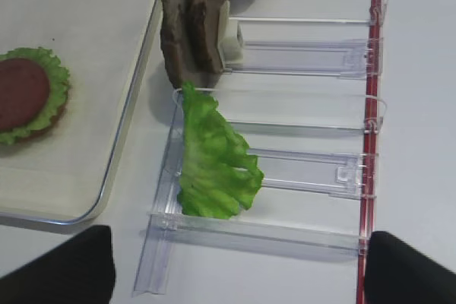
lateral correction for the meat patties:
left
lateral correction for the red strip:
right
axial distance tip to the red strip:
20 cm
